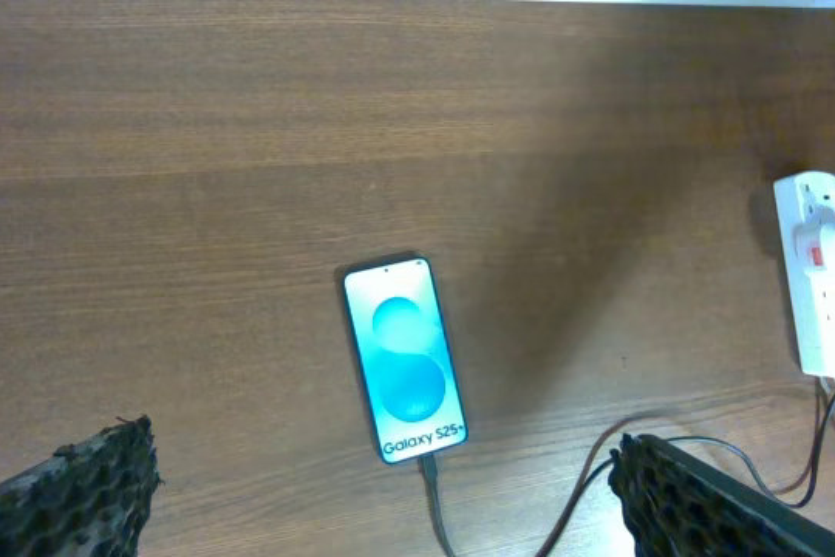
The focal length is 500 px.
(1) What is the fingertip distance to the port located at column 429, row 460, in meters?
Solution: 0.340 m
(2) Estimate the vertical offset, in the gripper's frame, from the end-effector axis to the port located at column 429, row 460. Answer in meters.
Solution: 0.244 m down
